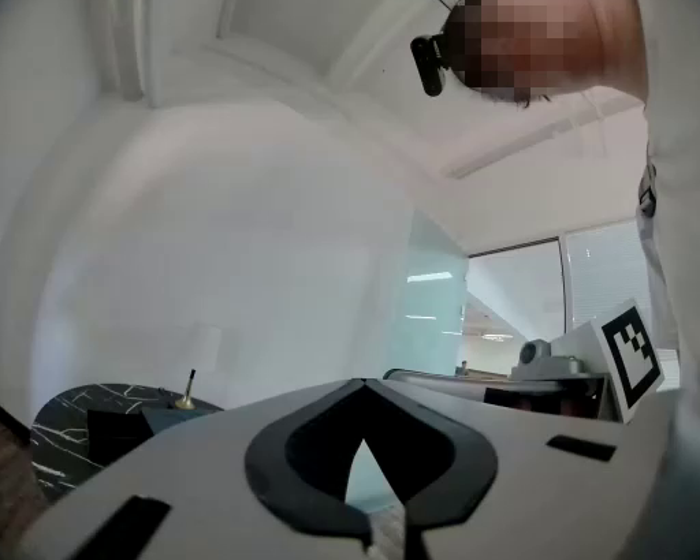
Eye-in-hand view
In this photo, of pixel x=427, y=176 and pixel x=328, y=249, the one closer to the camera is pixel x=328, y=249.
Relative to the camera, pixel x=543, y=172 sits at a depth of 140 cm.
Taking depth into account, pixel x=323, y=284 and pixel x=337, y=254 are 20 cm apart.
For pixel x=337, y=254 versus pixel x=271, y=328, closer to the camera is pixel x=271, y=328.
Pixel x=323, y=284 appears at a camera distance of 114 cm.
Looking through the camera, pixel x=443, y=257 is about 161 cm away.
